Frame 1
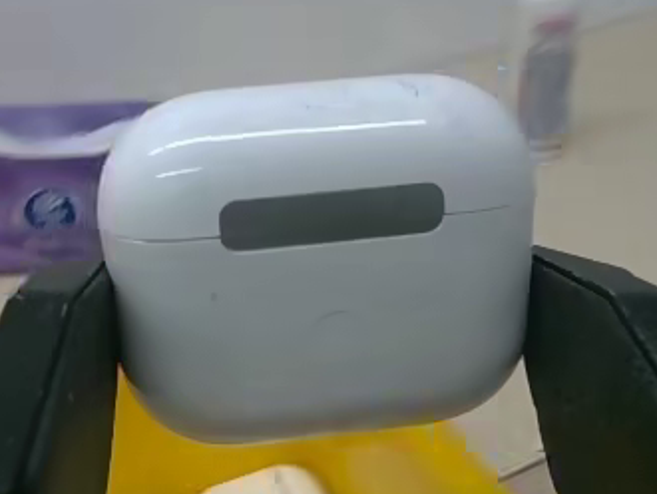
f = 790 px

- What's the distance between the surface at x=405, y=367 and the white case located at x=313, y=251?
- I'd say 0.018 metres.
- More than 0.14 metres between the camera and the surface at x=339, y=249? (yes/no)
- no
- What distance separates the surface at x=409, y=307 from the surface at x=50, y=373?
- Looks like 0.040 metres.
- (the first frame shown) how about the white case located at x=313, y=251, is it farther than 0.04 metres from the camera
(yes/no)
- yes
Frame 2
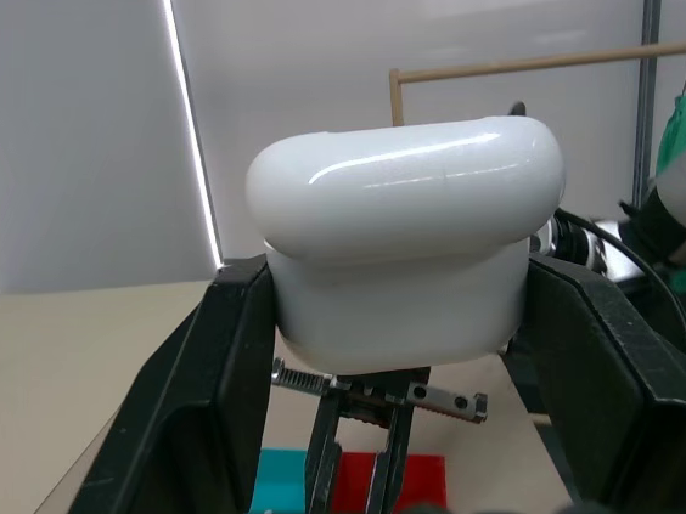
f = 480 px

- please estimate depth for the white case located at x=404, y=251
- 0.081 metres, roughly.
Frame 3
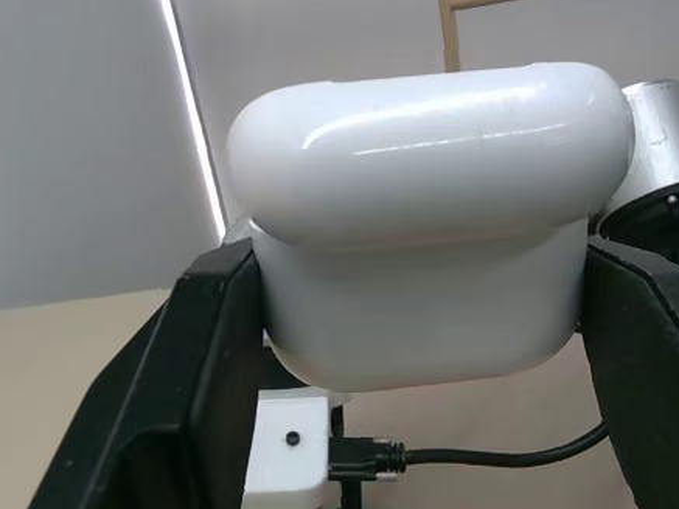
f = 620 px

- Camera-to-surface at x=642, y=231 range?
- Estimated at 0.276 metres.
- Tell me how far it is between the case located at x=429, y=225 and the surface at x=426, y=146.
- They're about 0.010 metres apart.
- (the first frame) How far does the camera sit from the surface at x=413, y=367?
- Somewhere near 0.091 metres.
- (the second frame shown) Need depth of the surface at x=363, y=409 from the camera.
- Looks like 0.233 metres.
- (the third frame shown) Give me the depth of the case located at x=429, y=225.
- Around 0.078 metres.
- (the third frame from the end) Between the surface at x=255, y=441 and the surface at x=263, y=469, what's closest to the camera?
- The surface at x=255, y=441, it seems.
